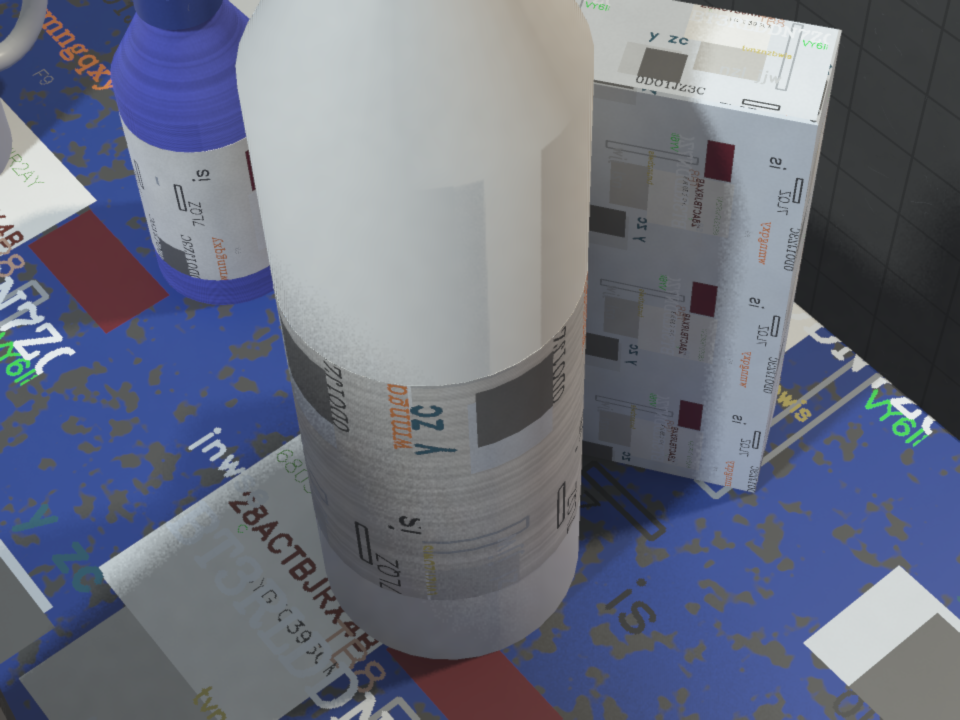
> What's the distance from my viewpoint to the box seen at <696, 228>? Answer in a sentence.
It's 0.55 meters away.
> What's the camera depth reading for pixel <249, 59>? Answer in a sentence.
It's roughly 0.45 meters from the lens.
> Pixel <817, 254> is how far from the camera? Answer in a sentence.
The camera is 1.12 meters from pixel <817, 254>.
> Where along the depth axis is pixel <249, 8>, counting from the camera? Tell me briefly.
0.81 meters, roughly.
